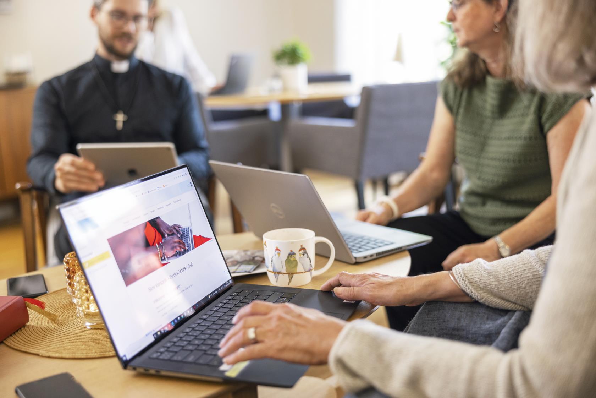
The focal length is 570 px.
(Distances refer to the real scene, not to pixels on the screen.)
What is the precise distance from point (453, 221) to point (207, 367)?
1.14m

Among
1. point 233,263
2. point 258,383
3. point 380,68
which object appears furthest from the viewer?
point 380,68

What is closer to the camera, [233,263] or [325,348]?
[325,348]

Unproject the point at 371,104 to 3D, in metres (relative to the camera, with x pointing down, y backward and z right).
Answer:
(-0.51, -3.10, 0.40)

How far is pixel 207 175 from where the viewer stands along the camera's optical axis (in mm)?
2223

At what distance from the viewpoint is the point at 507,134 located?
156cm

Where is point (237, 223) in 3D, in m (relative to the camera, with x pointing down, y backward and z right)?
(0.08, -1.87, -0.20)

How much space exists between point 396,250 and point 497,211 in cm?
51

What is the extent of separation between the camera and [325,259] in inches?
47.7

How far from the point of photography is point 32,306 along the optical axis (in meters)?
0.96

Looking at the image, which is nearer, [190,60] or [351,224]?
[351,224]

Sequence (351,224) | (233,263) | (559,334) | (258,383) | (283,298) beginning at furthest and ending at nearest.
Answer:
1. (351,224)
2. (233,263)
3. (283,298)
4. (258,383)
5. (559,334)

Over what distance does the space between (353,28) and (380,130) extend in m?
2.71

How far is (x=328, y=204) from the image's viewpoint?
4125mm

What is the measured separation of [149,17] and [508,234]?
127 inches

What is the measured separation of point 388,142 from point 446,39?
2.08 ft

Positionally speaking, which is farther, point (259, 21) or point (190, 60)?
point (259, 21)

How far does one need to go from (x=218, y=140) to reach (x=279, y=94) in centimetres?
48

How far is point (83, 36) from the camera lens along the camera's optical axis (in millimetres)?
4648

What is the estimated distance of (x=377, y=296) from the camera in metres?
0.95

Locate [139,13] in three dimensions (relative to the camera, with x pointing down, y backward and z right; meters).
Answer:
(-0.72, -2.22, -0.61)

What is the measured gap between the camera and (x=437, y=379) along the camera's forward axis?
63cm

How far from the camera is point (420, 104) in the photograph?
332 centimetres
